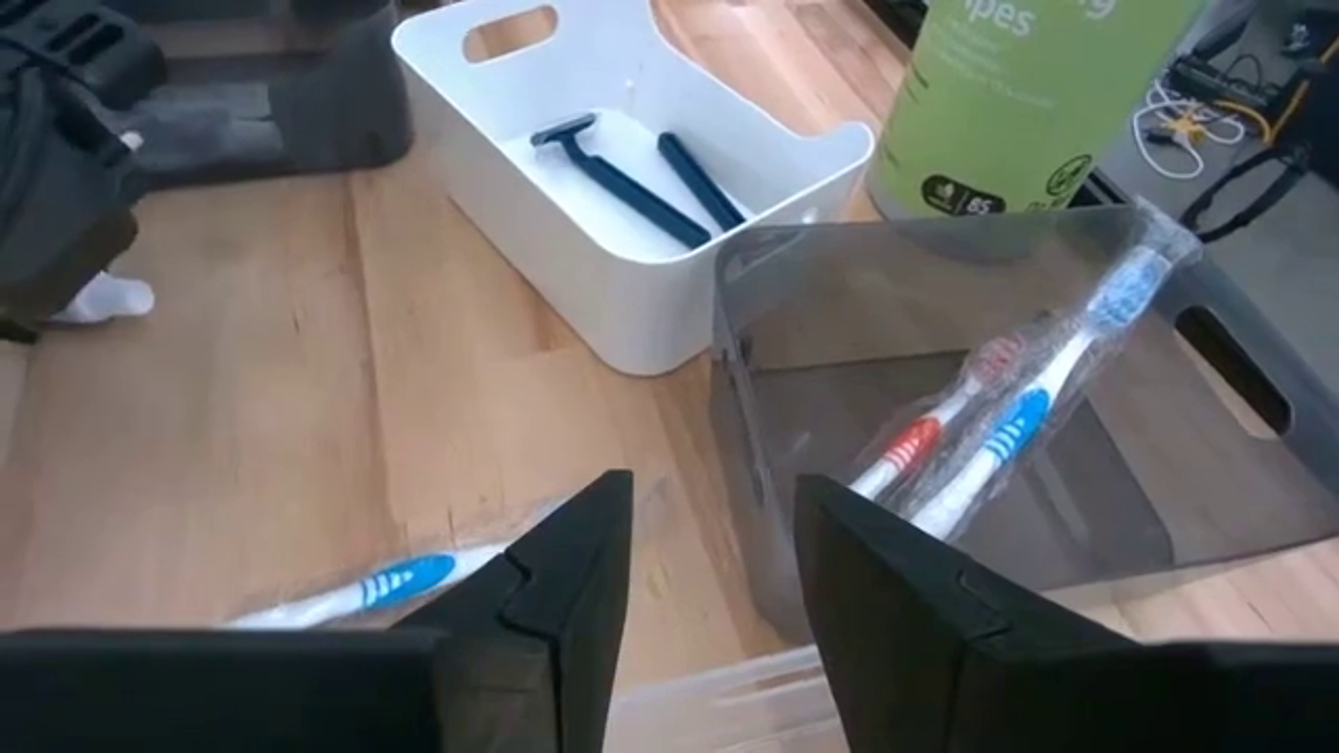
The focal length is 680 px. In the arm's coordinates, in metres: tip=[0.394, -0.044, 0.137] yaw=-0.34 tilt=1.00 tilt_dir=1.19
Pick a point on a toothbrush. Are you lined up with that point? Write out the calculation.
Toothbrush: at (1132, 283)
Where the gripper would land if lowered vertically: (673, 695)
Offset right in the image ≈ 0.174 m
Offset up in the image ≈ 0.134 m
Image right, in the arm's axes = (cos(yaw), sin(yaw)) = (cos(-0.34), sin(-0.34)) = (0.943, -0.333)
Image up, in the arm's axes = (-sin(yaw), cos(yaw)) = (0.333, 0.943)
Move = offset right × image right + offset up × image up = 0.174 × (0.943, -0.333) + 0.134 × (0.333, 0.943) = (0.209, 0.068) m
Target = tip + move = (0.394, -0.044) + (0.209, 0.068) = (0.603, 0.024) m
Length of the move = √(0.209² + 0.068²) = 0.220 m
Lined up (within 0.02 m)? 0.220 ≥ 0.02, so no
